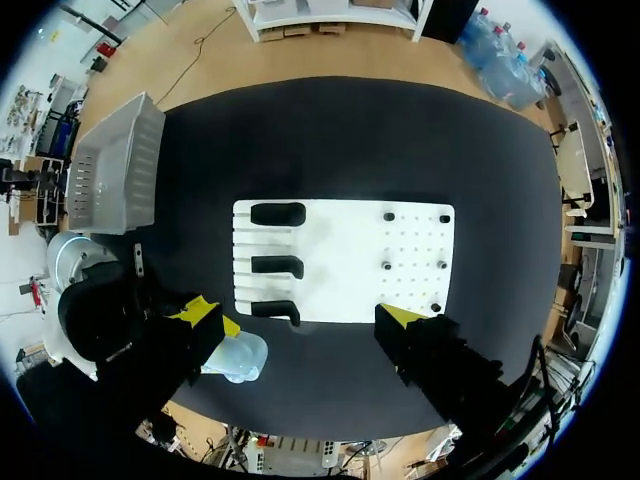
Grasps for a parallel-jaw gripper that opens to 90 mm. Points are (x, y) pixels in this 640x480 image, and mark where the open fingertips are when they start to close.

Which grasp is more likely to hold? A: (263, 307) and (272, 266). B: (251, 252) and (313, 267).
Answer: B

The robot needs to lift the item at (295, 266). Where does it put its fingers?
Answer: [[280, 279], [281, 246]]

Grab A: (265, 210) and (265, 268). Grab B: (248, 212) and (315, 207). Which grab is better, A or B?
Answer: B

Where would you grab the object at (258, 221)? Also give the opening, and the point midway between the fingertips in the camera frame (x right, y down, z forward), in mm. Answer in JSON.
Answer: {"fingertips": [[281, 196], [281, 234]], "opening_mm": 47, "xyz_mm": [-31, -22, 252]}

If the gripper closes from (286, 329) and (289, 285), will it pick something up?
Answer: Yes

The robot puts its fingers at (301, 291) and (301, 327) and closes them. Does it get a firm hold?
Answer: Yes

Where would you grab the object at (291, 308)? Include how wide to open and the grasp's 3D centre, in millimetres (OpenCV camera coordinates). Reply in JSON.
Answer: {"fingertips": [[277, 292], [278, 320]], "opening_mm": 40, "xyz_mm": [-37, 94, 258]}

